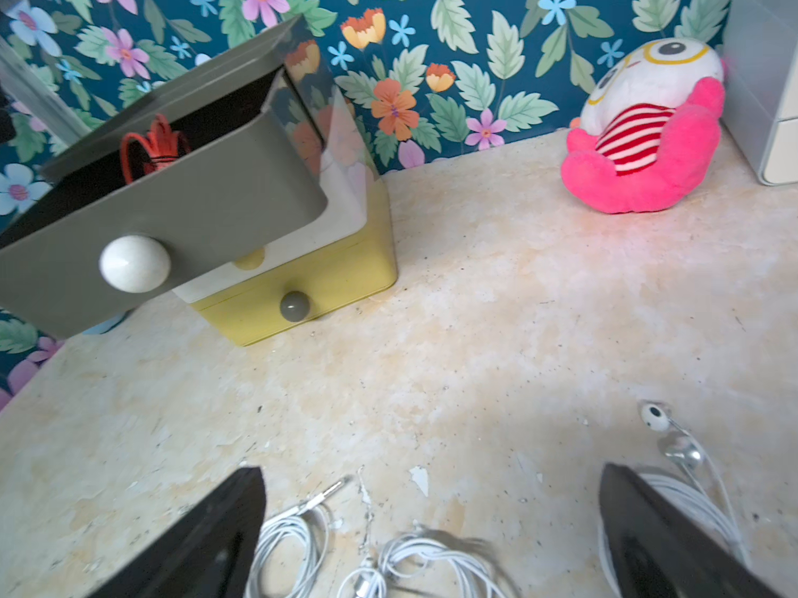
Describe the knob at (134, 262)'s position with the gripper's fingertips as the reference point: three values x, y, z in cm, camera axes x right, y down, z forward.

(-15.1, -6.0, 9.1)

